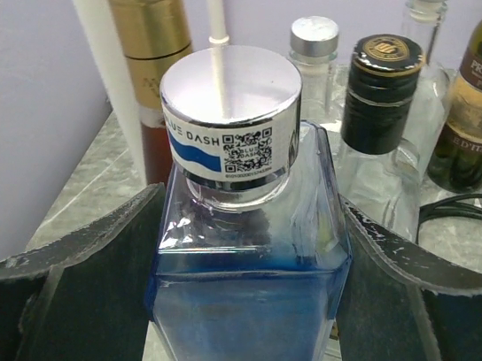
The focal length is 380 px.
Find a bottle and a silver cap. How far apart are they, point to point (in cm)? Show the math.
Bottle: pixel (250, 272), depth ≈ 9.6 cm
Silver cap: pixel (232, 86), depth ≈ 9.2 cm
Gap in the image plane ≈ 4.6 cm
Depth gap = 9.6 - 9.2 = 0.4 cm
Total distance = √(gap in the image plane² + depth gap²) = √(4.6² + 0.4²) = 4.6 cm
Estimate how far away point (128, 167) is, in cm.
50.0
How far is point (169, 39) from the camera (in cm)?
14.8
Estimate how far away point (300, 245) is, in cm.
9.9
